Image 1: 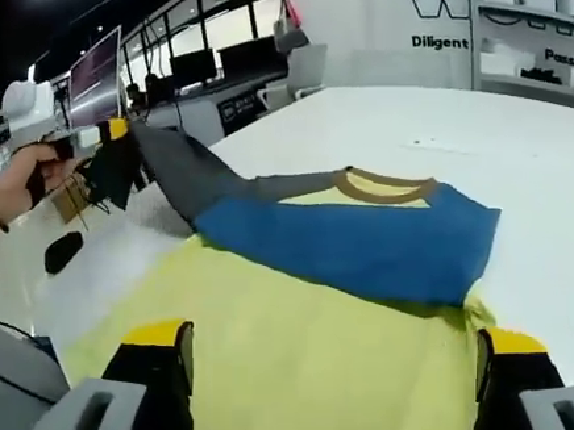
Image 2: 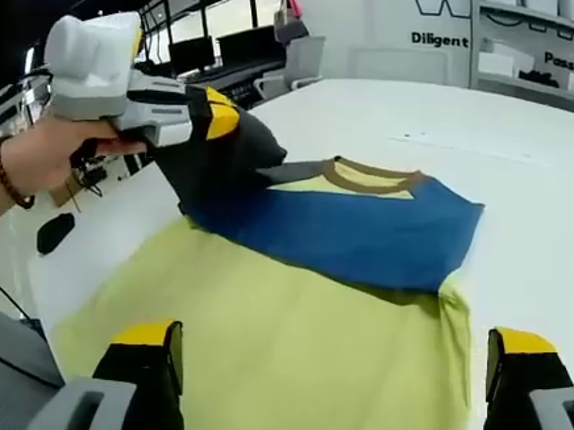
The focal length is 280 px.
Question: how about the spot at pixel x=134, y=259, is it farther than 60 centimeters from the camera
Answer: Nope.

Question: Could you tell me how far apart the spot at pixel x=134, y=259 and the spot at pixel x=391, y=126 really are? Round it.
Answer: 49 centimeters.

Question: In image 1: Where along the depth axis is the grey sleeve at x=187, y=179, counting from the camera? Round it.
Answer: 36 centimeters.

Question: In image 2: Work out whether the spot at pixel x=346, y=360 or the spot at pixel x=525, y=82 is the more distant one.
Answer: The spot at pixel x=525, y=82.

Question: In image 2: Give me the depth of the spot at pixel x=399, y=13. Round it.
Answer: 187 centimeters.

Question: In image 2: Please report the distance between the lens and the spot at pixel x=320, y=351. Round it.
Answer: 18 centimeters.

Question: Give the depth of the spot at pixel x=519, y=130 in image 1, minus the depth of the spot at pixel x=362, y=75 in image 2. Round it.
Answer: -63 centimeters.

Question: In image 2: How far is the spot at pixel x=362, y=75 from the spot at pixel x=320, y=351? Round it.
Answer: 115 centimeters.

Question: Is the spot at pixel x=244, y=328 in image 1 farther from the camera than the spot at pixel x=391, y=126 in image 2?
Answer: Nope.

